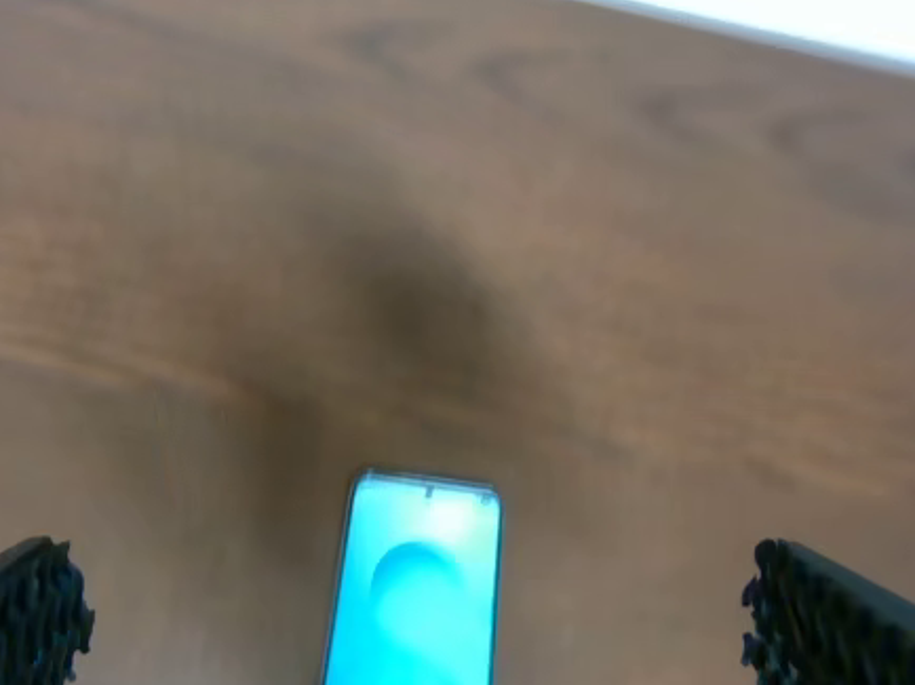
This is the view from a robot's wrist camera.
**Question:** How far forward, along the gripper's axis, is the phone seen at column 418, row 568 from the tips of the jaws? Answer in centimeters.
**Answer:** 14.8

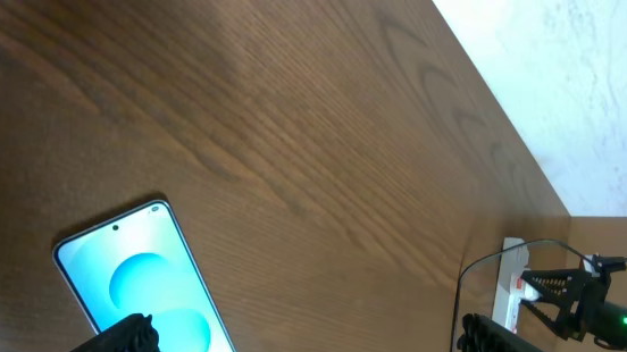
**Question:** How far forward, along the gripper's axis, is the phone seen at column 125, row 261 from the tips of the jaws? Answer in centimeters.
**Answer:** 11.6

